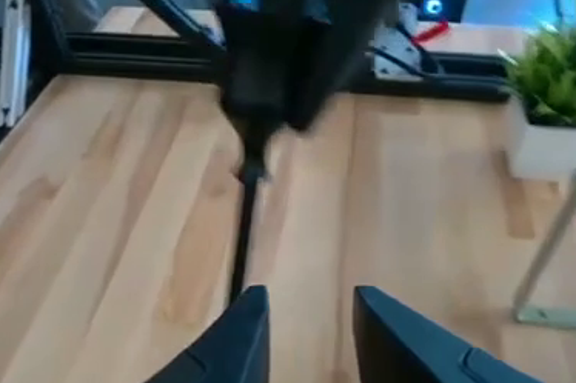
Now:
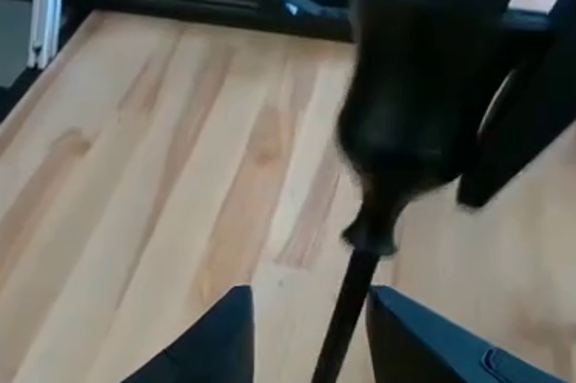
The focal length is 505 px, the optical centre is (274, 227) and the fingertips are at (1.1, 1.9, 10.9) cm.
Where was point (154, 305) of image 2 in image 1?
[123, 324]
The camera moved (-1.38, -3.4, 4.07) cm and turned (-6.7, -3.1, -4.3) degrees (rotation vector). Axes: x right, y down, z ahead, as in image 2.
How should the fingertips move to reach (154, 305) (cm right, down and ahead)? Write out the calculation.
Match in image 1: (123, 324)
Lens distortion: small
With the camera's turn undone = (123, 324) rotated by (6.7, 3.1, 4.3) degrees = (150, 253)
Parallax in y = 253 - 305 = -52 px
Pixels from centre = 253 - 227 = 26 px
Depth = (focal length · move down - pixels from centre · move ahead) / parallax = (505 · (-3.4) - 26 · 4.07) / (-52) = (-1717 - 105.82) / (-52) = -1822.82 / (-52) = 35.1 cm
Right of the camera = (x - centre x) · depth / focal length = (154 - 274) · 35.1 / 505 = -8.3 cm
Down from the camera = (y - centre y) · depth / focal length = (305 - 227) · 35.1 / 505 = 5.4 cm
From the fingertips = (right, down, depth) - fingertips = (-8.3, 5.4, 35.1) - (1.1, 1.9, 10.9) = (-9.4, 3.5, 24.2) cm
Between the fingers? no
